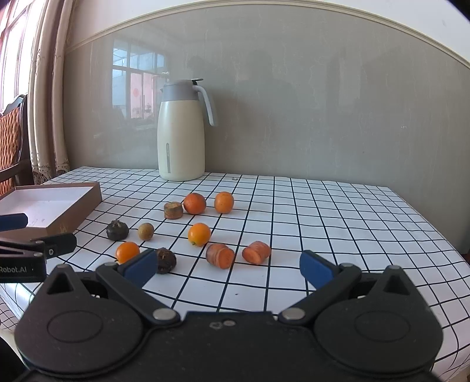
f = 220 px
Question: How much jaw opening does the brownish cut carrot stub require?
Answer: 3.5 cm

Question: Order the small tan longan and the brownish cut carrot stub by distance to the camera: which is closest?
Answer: The small tan longan

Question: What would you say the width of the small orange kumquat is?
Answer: 3.2 cm

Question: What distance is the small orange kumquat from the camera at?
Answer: 30.2 cm

